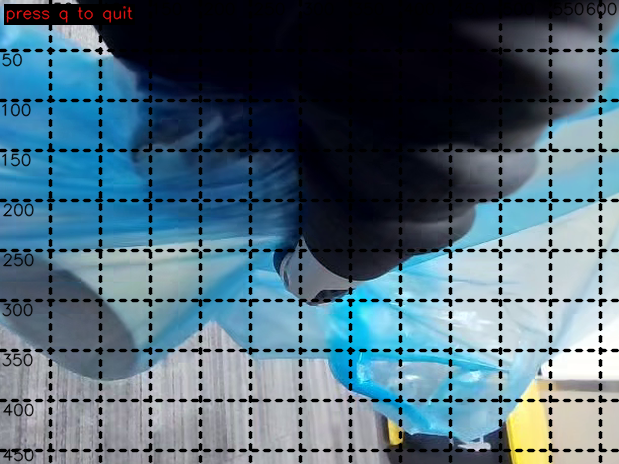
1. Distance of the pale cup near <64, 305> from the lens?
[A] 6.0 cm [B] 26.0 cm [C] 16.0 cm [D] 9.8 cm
[D]
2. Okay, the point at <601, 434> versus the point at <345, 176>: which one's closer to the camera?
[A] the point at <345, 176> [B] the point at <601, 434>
[A]
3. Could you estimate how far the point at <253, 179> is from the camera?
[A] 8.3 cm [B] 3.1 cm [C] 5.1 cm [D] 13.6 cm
[A]
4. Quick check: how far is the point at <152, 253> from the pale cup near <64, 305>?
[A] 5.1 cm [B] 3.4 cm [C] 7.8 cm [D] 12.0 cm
[B]
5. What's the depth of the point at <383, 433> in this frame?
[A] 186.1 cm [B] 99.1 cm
[B]
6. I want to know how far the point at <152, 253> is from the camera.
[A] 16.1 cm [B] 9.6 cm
[B]
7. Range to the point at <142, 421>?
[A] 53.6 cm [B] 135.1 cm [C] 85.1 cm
[A]
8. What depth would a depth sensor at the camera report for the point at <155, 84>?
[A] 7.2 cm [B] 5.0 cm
[A]
